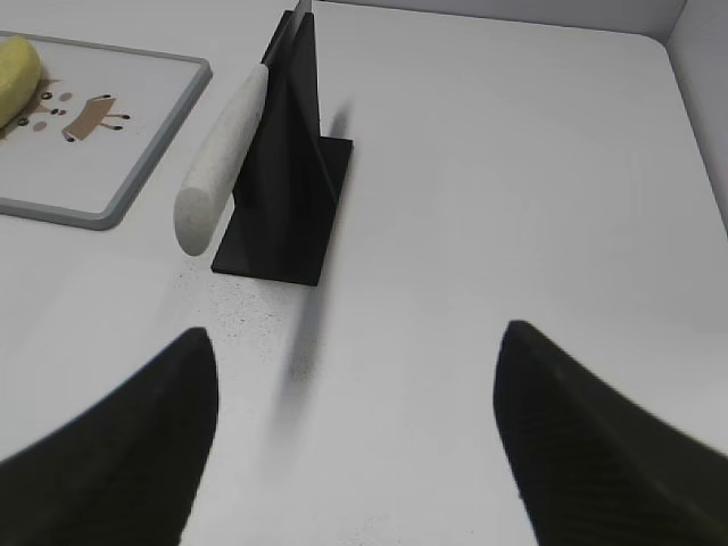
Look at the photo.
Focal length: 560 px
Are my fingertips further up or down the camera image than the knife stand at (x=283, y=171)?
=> down
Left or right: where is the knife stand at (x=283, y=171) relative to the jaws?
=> left
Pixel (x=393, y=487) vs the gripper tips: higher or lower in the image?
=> lower
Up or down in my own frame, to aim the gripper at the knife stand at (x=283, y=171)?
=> down
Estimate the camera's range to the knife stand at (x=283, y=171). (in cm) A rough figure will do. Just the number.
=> 37
